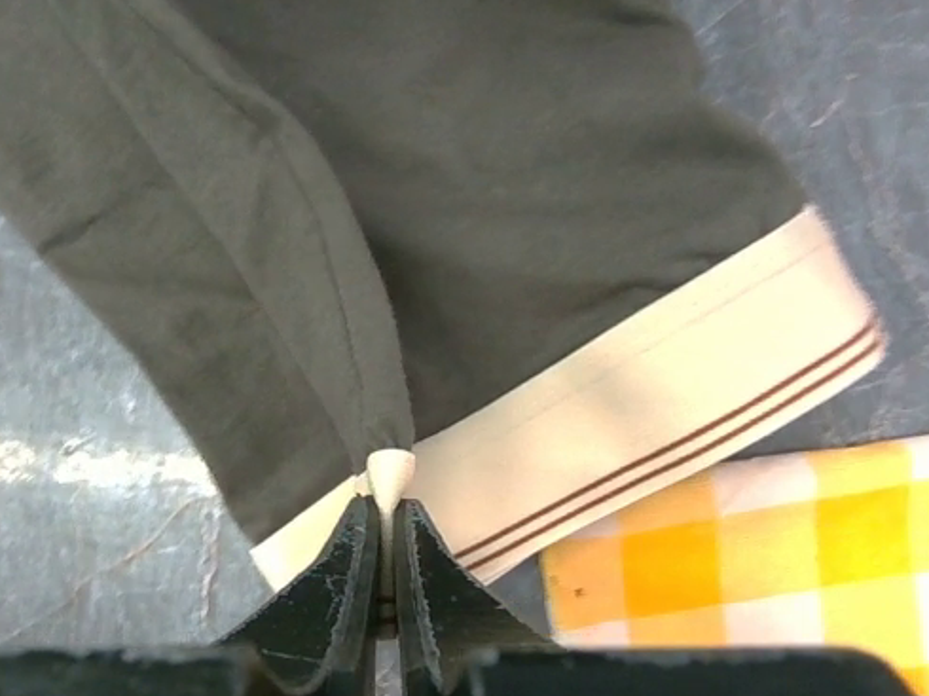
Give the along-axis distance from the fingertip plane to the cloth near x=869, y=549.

Around 20 millimetres to go.

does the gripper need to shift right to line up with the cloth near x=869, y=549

yes

